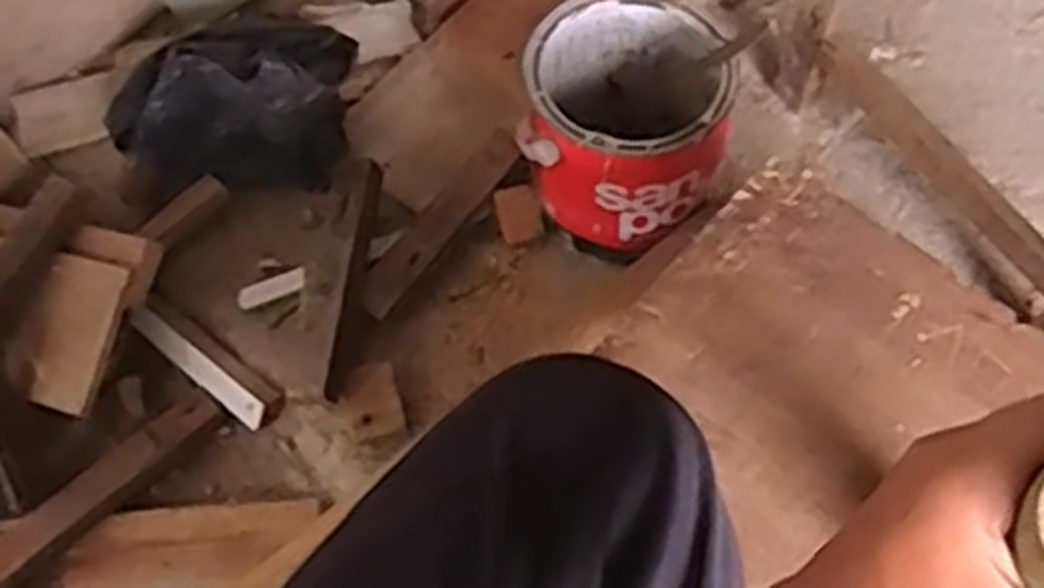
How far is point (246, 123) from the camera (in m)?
0.854
